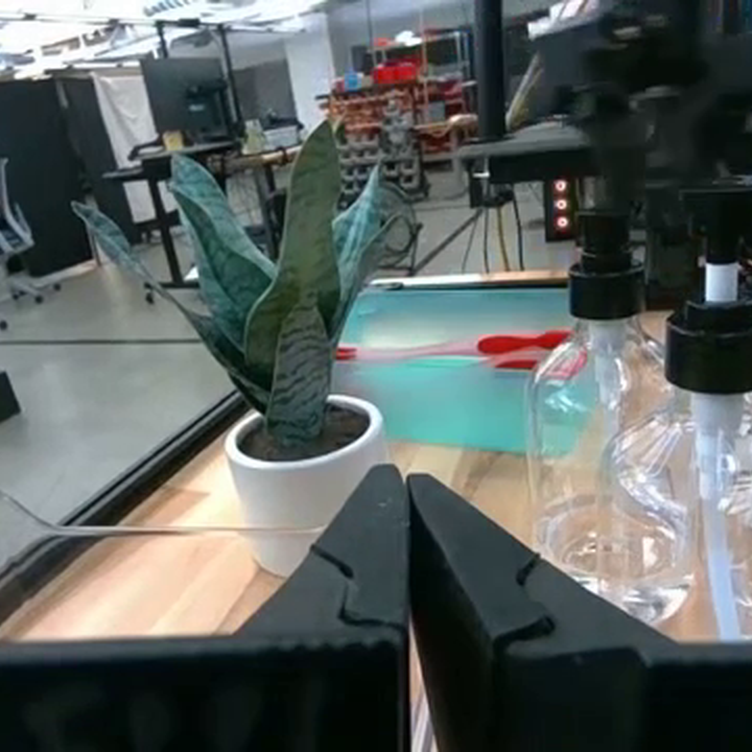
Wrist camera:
From the camera's angle, does the bottle @ x=598, y=385 head right if it's pushed away from the potted plant @ x=306, y=448? -> yes
If the two objects were slid sideways until they lined up along the camera's line of sight, which would block the other from view, the bottle @ x=598, y=385 or the potted plant @ x=306, y=448? -> the bottle
In a horizontally flipped copy of this image, which side of the bottle @ x=598, y=385 would the potted plant @ x=306, y=448 be on, right or left? -> right
Suppose the bottle @ x=598, y=385 and the potted plant @ x=306, y=448 traded spots. Would the bottle @ x=598, y=385 then be nearer the camera than the potted plant @ x=306, y=448? -> no
